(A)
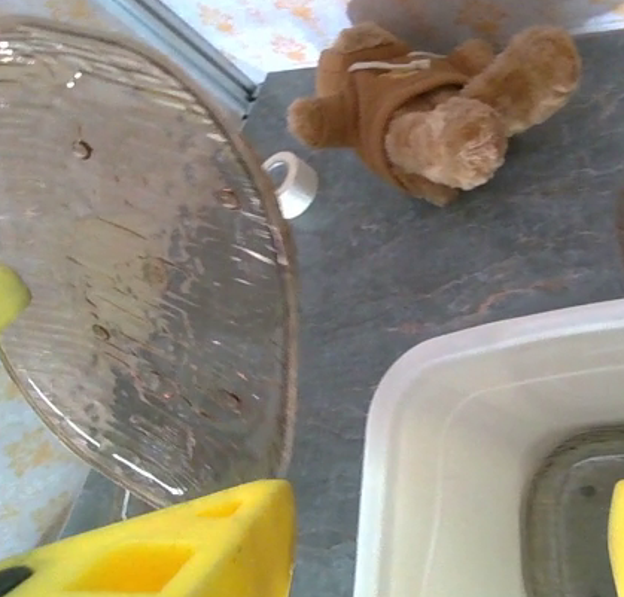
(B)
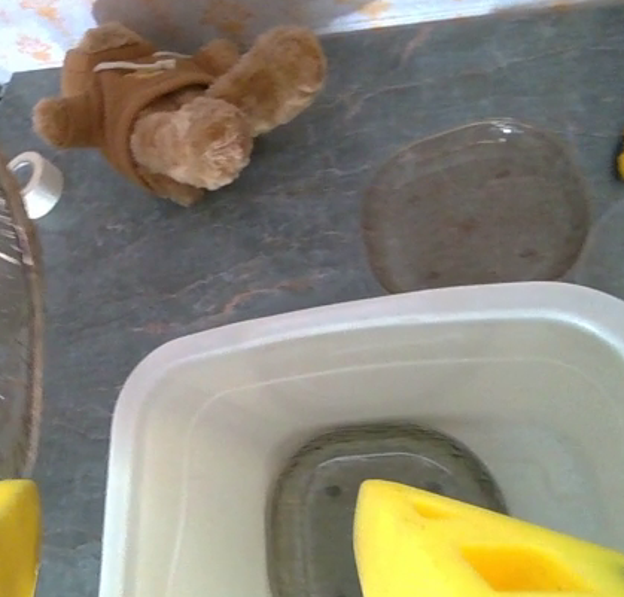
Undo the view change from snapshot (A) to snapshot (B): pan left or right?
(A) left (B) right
A
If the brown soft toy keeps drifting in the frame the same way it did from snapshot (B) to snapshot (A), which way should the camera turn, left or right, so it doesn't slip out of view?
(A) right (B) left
A
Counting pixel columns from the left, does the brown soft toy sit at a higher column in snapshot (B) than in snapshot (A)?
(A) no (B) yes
A
